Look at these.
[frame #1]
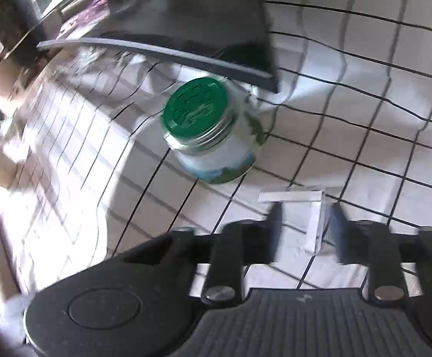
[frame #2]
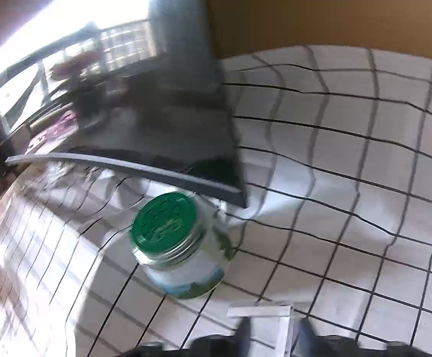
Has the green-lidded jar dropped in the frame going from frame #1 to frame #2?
yes
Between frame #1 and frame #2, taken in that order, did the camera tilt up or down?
up
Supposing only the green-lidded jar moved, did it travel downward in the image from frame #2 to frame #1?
no
